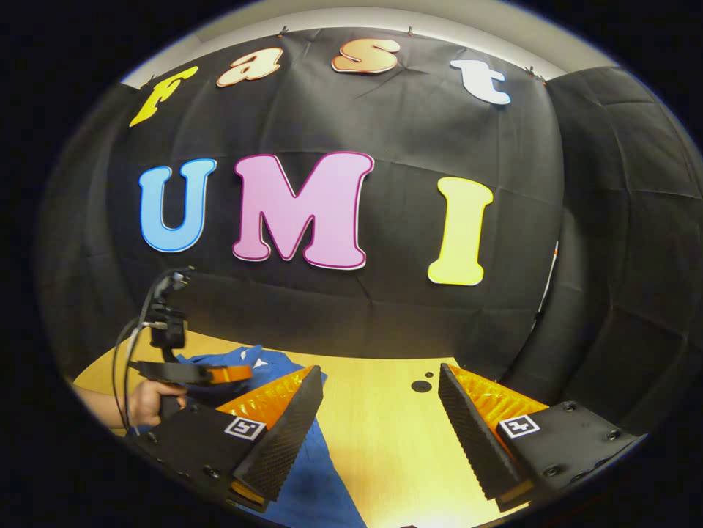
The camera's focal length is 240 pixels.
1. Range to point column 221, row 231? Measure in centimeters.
Approximately 59.2 cm
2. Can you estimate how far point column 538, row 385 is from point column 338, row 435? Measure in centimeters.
Approximately 70.8 cm
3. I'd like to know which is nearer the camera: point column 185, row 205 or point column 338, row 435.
Point column 338, row 435
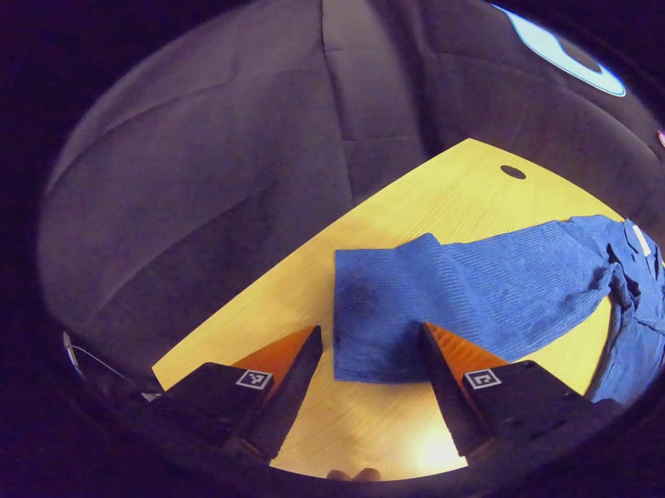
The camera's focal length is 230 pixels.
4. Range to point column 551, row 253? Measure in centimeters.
Approximately 16.5 cm
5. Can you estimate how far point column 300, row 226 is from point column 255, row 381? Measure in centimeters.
Approximately 52.9 cm
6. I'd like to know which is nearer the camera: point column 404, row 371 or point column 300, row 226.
Point column 404, row 371
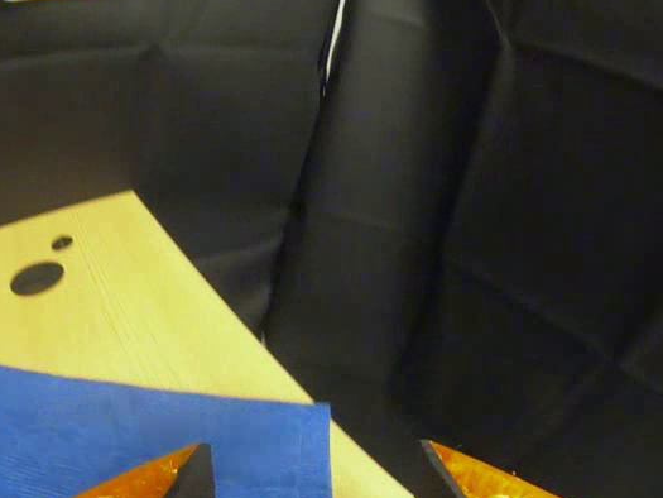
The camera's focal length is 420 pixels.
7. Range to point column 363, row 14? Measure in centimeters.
Approximately 48.2 cm
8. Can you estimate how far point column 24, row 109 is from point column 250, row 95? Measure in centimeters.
Approximately 29.5 cm
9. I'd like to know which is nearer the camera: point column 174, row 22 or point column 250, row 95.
Point column 174, row 22
